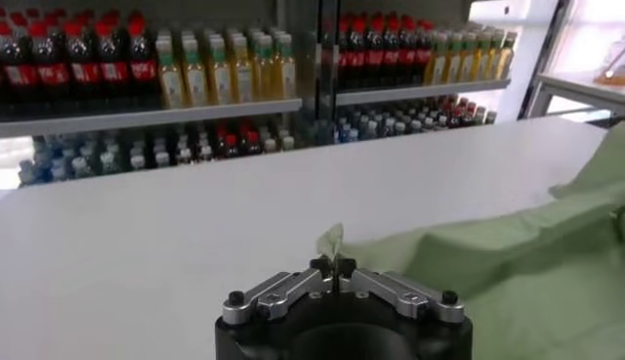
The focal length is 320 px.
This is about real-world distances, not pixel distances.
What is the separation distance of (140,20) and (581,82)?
152.1cm

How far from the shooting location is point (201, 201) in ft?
1.509

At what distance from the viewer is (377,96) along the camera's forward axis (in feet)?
3.967

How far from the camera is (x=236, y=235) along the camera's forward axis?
40.3 cm

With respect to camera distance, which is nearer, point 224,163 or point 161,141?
point 224,163

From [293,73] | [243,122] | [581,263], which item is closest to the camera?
[581,263]

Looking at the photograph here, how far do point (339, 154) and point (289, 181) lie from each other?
0.132 m

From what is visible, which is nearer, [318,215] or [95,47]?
[318,215]

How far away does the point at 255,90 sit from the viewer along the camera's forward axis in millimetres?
1058

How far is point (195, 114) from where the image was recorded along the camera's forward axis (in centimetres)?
99.4

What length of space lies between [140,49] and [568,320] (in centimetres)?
105.7

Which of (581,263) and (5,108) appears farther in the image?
(5,108)

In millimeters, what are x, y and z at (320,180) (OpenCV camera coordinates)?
(9, -4, 519)

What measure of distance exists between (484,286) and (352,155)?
335mm

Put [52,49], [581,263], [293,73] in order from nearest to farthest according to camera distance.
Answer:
[581,263] → [52,49] → [293,73]

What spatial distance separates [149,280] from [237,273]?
0.091 meters

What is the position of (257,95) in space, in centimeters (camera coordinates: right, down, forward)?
(-19.3, -29.0, 106.5)

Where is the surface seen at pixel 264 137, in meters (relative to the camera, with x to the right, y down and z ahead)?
(-0.191, -0.169, 1.193)

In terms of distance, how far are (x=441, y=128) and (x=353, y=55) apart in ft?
1.775

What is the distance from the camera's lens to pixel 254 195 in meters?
0.477

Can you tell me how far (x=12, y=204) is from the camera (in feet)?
1.424

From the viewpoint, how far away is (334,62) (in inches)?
38.46

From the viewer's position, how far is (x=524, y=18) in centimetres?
191.4
